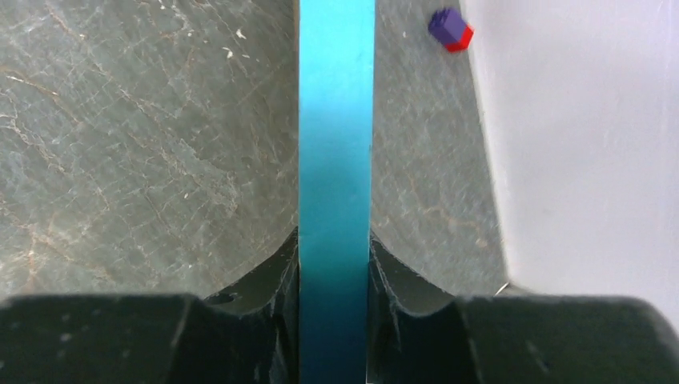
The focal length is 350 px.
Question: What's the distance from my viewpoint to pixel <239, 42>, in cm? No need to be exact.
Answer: Somewhere near 36 cm.

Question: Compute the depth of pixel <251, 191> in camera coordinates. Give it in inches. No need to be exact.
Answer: 16 in from the camera.

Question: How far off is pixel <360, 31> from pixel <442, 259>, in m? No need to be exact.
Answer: approx 0.56 m

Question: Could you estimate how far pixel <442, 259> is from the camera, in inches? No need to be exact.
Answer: About 24 in.

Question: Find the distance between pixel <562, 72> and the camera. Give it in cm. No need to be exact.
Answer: It's about 49 cm away.

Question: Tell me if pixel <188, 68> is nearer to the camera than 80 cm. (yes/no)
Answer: Yes

